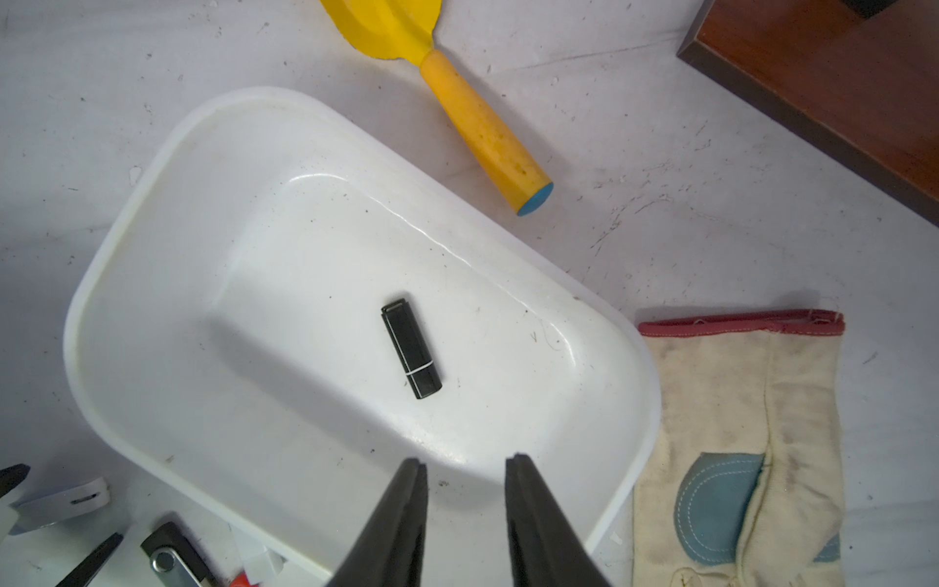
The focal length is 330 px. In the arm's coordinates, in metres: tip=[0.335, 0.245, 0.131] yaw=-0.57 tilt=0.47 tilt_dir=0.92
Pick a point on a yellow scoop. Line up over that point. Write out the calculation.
Yellow scoop: at (386, 27)
Going straight down, the gripper lands at: (459, 376)
Offset right in the image ≈ -0.044 m
Offset up in the image ≈ 0.193 m
Image right, in the arm's axes = (cos(yaw), sin(yaw)) = (cos(-0.57), sin(-0.57)) = (0.842, -0.540)
Image up, in the arm's axes = (-sin(yaw), cos(yaw)) = (0.540, 0.842)
Move = offset right × image right + offset up × image up = -0.044 × (0.842, -0.540) + 0.193 × (0.540, 0.842) = (0.067, 0.186) m
Goal = tip + move = (0.335, 0.245) + (0.067, 0.186) = (0.402, 0.431) m
Distance to move = √(0.067² + 0.186²) = 0.198 m
Lined up already (within 0.02 m)? 0.198 ≥ 0.02, so no
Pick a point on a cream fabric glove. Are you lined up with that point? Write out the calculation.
Cream fabric glove: at (738, 506)
Going straight down, the gripper lands at: (459, 376)
Offset right in the image ≈ 0.182 m
Offset up in the image ≈ -0.080 m
Image right, in the arm's axes = (cos(yaw), sin(yaw)) = (cos(-0.57), sin(-0.57)) = (0.842, -0.540)
Image up, in the arm's axes = (-sin(yaw), cos(yaw)) = (0.540, 0.842)
Move = offset right × image right + offset up × image up = 0.182 × (0.842, -0.540) + (-0.080) × (0.540, 0.842) = (0.110, -0.166) m
Goal = tip + move = (0.335, 0.245) + (0.110, -0.166) = (0.445, 0.079) m
Distance to move = √(0.110² + (-0.166)²) = 0.199 m
Lined up (within 0.02 m)? 0.199 ≥ 0.02, so no
